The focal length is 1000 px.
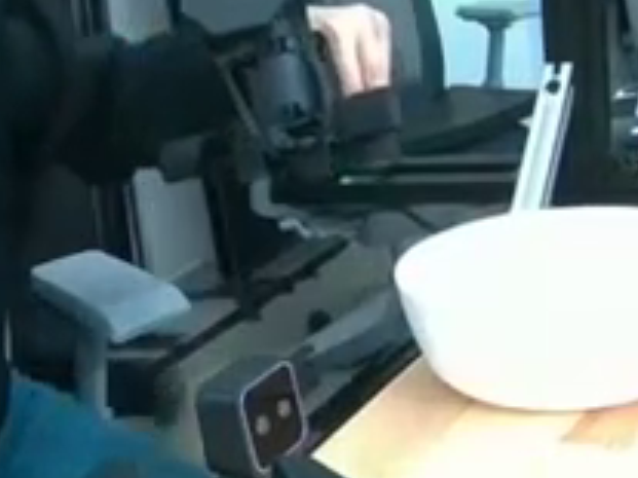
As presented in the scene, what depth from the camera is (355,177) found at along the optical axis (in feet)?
3.168

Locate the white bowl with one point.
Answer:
(562, 306)

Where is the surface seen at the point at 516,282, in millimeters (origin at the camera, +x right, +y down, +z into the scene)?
(109, 26, 609)

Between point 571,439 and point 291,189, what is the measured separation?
0.531m

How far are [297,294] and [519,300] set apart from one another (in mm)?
2416

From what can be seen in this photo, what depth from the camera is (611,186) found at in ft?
2.726

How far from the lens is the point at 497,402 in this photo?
513 mm

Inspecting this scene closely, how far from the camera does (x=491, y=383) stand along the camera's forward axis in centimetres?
50.7

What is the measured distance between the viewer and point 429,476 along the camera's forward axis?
0.468 meters

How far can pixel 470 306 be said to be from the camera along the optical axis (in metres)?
0.495

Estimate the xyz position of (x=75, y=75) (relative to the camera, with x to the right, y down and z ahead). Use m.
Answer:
(-0.178, -0.119, 0.724)

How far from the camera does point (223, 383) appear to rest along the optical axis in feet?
1.513

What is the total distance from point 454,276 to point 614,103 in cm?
34.7

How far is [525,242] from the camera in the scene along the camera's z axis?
61.4cm
